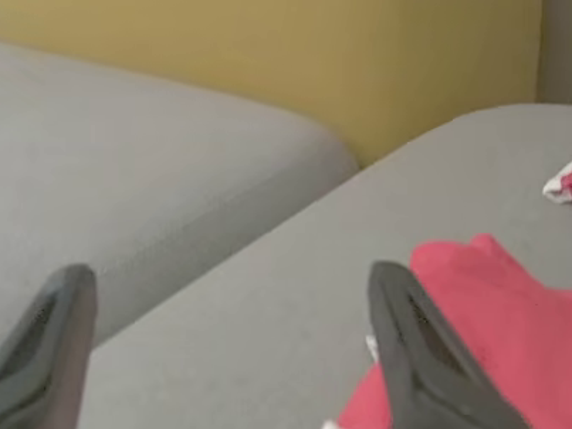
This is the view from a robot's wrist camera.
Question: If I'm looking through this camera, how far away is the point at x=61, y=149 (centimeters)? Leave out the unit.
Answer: 74.2

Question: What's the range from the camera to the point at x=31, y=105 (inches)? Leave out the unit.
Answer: 34.8

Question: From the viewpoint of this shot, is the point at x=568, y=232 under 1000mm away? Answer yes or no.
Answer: yes

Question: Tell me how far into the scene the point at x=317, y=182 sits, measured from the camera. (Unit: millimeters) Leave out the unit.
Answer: 738

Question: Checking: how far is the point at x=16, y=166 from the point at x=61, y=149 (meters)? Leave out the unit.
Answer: 0.052

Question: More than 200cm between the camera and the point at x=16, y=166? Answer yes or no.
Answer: no

